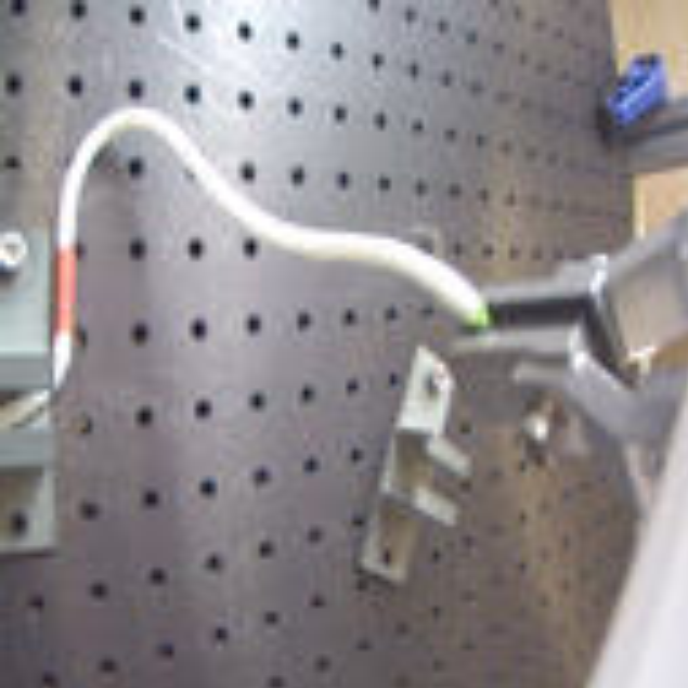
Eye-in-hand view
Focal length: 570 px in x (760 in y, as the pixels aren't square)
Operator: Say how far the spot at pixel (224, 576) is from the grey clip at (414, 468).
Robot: roughly 10.6 cm
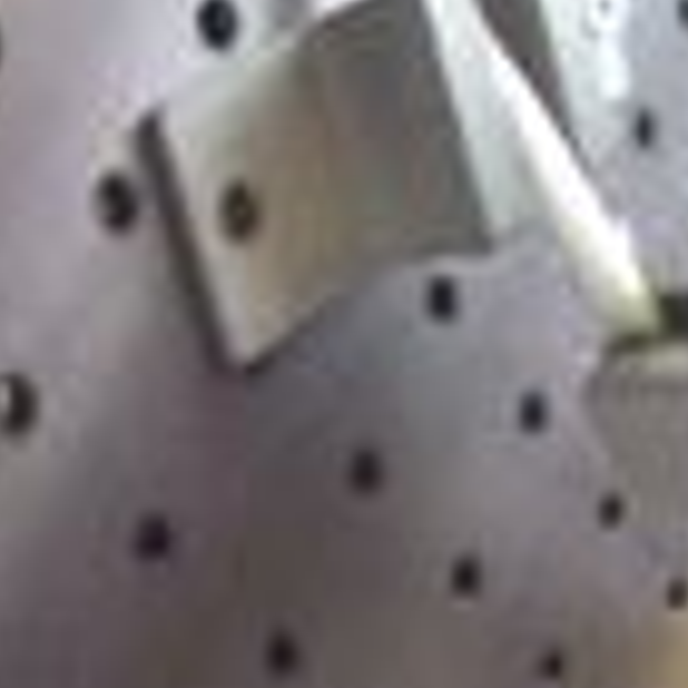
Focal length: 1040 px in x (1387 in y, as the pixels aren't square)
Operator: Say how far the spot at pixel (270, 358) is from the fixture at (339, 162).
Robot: roughly 2.4 cm
